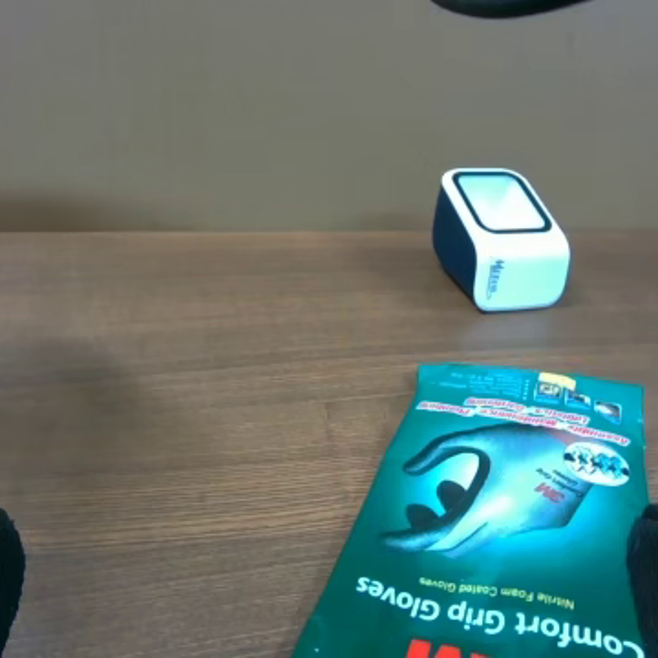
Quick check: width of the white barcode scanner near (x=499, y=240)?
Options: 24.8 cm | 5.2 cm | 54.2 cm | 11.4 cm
11.4 cm
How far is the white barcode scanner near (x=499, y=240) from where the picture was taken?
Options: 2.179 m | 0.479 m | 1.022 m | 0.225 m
0.479 m
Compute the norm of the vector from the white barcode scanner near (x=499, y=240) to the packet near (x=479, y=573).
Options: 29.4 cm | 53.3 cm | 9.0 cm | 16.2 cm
29.4 cm
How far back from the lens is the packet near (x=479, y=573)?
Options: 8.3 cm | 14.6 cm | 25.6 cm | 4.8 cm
25.6 cm
